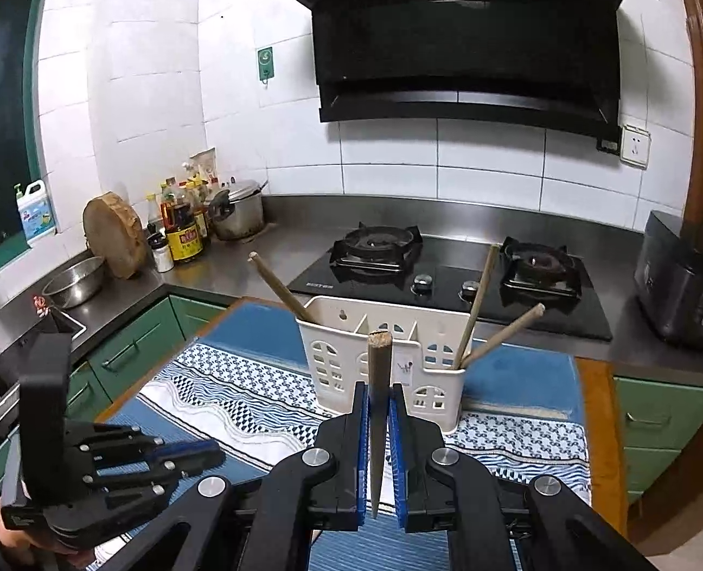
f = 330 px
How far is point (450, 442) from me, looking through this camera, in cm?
Approximately 35.6 cm.
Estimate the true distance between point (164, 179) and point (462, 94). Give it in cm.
Approximately 109.3 cm.
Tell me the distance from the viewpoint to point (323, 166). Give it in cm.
Approximately 112.9 cm.
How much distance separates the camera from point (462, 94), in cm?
Approximately 79.2 cm.
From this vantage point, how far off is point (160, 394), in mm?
Approximately 464 mm.
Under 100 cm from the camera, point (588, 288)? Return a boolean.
True
